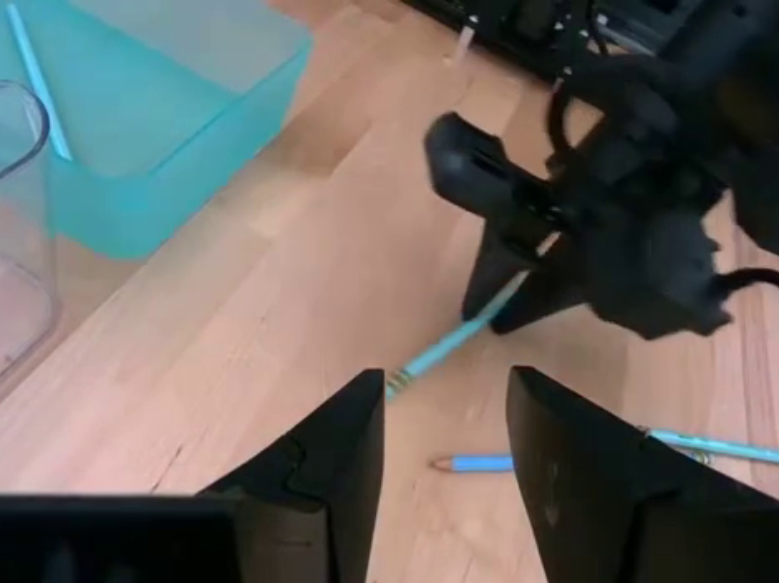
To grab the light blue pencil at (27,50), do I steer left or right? Left
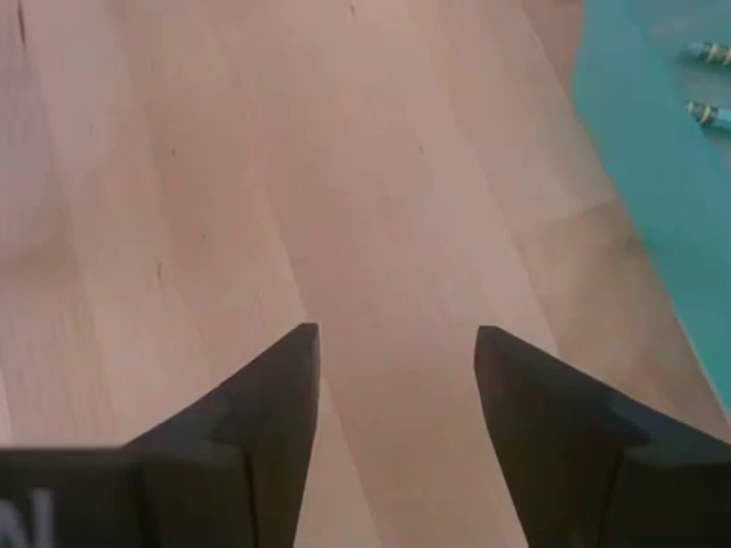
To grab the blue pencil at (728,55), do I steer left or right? Right
